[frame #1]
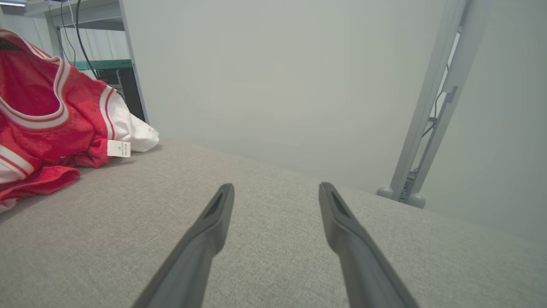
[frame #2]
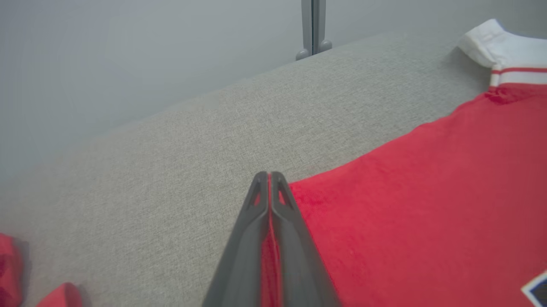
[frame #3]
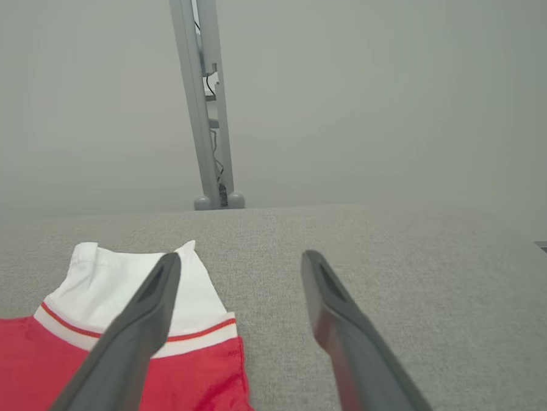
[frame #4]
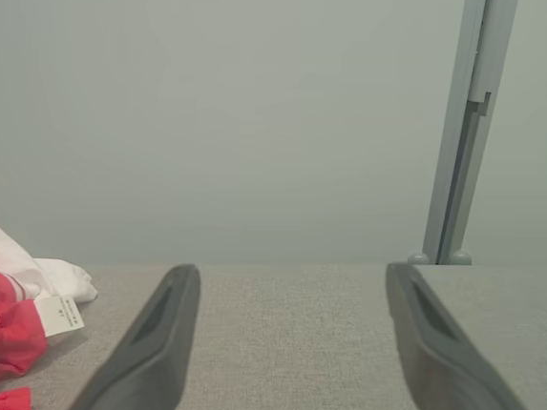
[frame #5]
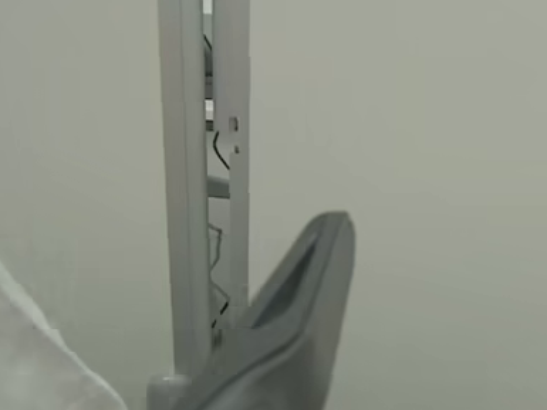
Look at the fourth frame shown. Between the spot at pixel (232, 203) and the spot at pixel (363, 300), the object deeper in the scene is the spot at pixel (232, 203).
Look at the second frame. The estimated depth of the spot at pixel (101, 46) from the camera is 38.8 cm.
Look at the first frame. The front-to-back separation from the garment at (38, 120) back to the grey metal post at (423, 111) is 19.3 cm.
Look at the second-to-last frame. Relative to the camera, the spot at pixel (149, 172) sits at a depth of 67.4 cm.
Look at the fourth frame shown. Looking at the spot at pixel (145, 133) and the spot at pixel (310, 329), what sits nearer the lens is the spot at pixel (310, 329).
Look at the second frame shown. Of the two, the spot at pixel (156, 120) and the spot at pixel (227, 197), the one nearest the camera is the spot at pixel (227, 197).
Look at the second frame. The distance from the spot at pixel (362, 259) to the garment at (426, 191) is 6.3 cm.
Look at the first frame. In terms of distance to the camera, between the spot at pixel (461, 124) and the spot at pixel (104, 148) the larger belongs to the spot at pixel (461, 124).
